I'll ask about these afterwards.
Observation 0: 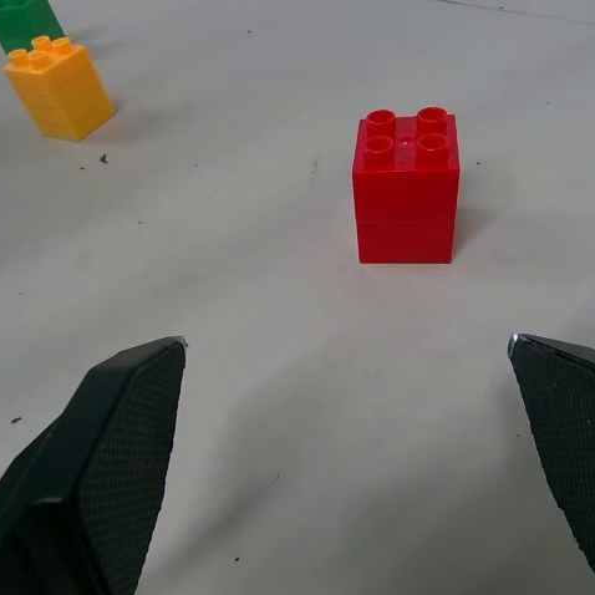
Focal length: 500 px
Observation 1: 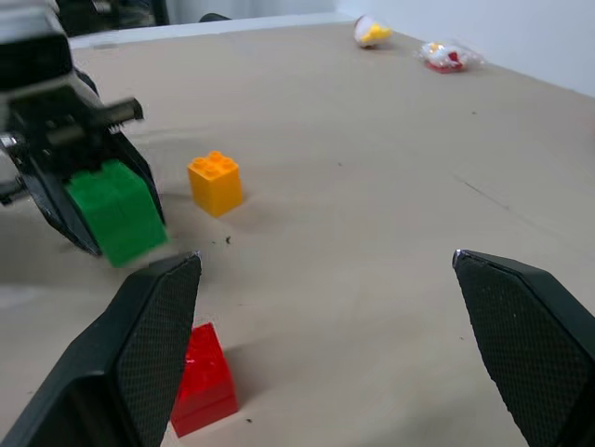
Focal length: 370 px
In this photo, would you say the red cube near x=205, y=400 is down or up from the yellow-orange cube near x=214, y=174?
down
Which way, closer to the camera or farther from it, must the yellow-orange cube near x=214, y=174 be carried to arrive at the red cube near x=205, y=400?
closer
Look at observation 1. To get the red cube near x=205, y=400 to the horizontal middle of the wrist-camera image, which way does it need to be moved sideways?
right
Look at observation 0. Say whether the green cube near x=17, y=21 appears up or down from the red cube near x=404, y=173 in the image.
up
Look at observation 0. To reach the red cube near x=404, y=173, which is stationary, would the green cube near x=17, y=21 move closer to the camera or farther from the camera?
closer
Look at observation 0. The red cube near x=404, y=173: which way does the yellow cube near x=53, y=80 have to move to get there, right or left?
right
